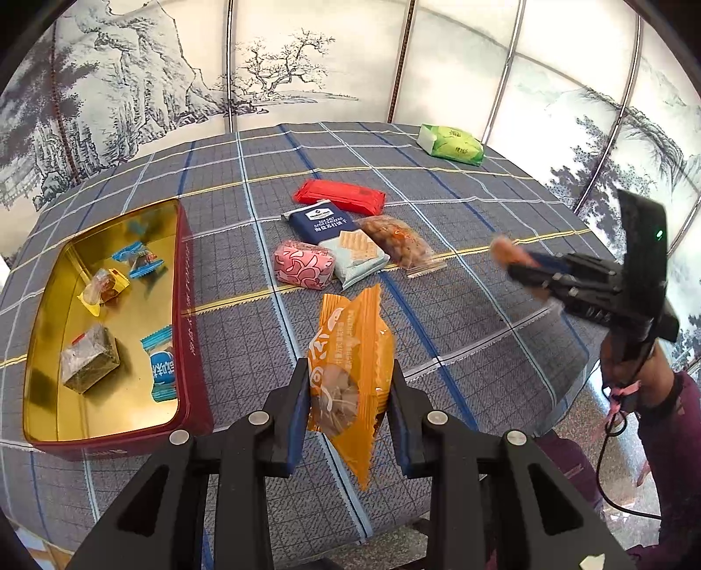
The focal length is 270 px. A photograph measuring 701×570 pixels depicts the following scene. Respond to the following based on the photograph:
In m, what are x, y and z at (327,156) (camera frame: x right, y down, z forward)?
(-0.038, -0.248, 0.426)

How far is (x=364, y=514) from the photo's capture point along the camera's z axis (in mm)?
131

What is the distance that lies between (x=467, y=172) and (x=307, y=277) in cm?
45.0

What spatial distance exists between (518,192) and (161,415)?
2.251 feet

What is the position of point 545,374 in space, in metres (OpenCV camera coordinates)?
(0.194, 0.075, 0.207)

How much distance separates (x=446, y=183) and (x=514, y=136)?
792mm

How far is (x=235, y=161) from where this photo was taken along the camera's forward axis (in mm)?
397

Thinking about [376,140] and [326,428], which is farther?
[376,140]

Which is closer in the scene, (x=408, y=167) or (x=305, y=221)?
(x=305, y=221)

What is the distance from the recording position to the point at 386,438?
16.7 cm

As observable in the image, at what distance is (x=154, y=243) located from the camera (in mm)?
253

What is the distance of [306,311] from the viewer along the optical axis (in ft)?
0.738

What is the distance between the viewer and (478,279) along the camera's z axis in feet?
0.903

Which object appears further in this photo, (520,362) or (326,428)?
(520,362)

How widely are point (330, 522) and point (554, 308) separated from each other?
328 mm

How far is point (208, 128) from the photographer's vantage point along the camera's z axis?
0.554 m

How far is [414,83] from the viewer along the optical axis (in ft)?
2.104
